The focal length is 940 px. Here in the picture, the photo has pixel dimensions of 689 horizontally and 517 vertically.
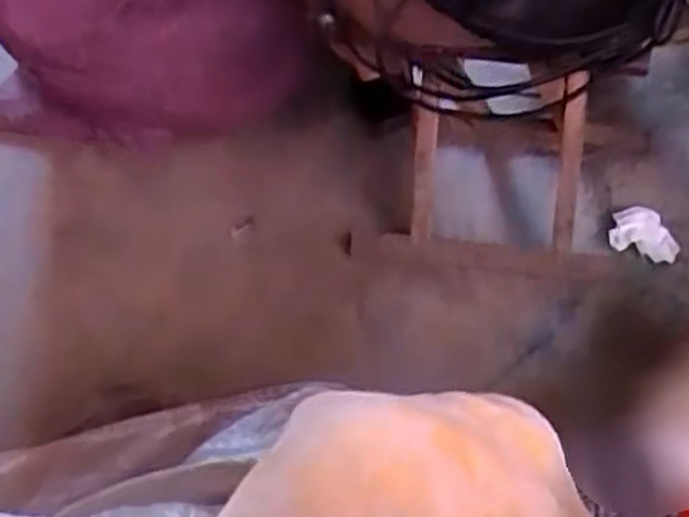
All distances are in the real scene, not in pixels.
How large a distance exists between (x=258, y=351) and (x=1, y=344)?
30.1cm

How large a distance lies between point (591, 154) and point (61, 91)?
0.669m

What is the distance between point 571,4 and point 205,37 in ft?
1.613

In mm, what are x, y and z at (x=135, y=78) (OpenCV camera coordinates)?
(-254, -218, 1146)

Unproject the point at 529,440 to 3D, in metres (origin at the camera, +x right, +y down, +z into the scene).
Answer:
(0.106, 0.104, 0.532)

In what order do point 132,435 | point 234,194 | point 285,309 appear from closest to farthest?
point 132,435
point 285,309
point 234,194

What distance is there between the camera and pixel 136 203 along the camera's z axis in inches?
44.23

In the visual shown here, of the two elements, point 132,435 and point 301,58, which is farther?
point 301,58

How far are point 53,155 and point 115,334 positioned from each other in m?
0.329

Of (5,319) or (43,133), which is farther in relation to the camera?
(43,133)

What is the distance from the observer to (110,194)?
1.157 metres

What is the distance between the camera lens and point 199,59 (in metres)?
1.140

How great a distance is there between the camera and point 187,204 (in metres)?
1.128

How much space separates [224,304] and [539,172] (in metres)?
0.450

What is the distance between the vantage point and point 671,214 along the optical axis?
1106 mm

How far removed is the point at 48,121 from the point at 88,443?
549mm

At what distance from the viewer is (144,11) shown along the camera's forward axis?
41.32 inches

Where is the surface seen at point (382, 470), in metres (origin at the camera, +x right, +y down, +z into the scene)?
(0.017, 0.094, 0.413)

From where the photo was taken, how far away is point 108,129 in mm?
1242

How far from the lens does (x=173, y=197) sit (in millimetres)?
1131

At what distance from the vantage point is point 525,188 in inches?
48.59

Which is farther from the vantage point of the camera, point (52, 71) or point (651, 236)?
point (52, 71)

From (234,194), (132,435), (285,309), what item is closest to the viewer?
(132,435)
